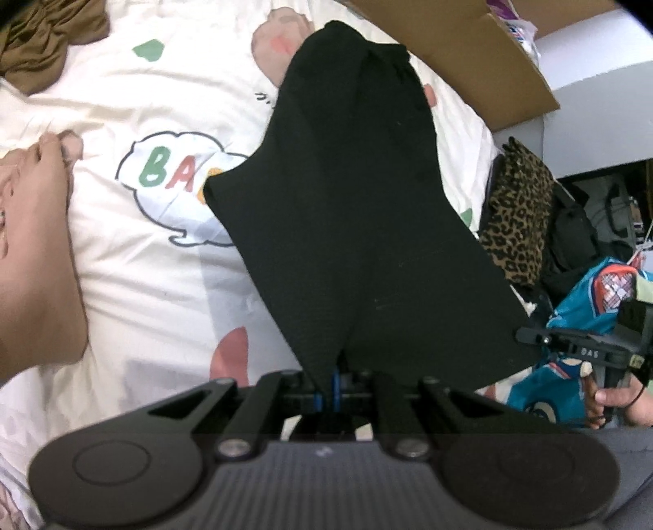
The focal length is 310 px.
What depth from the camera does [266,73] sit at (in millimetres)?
317

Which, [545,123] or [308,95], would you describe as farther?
[545,123]

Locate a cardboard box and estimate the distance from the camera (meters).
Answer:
(482, 60), 0.412 meters

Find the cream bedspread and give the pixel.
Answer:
[134, 252]

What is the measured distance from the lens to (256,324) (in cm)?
29.8

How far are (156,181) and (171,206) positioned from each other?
0.033 meters

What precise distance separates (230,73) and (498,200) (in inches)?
18.31

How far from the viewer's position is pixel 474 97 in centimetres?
50.2

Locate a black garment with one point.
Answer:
(354,213)

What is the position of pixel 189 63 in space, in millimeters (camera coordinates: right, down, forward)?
(-170, -275, 270)

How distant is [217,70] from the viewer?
0.945 feet

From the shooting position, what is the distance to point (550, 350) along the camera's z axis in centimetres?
28.9

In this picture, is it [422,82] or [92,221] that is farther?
[422,82]

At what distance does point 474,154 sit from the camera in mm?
487

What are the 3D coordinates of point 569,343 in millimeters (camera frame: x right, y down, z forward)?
(279, 67, 259)

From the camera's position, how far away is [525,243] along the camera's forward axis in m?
0.451

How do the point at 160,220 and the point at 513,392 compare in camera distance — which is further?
the point at 513,392

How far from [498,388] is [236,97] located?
0.629m

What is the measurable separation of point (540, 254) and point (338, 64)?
19.69 inches

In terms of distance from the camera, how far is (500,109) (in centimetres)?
49.4
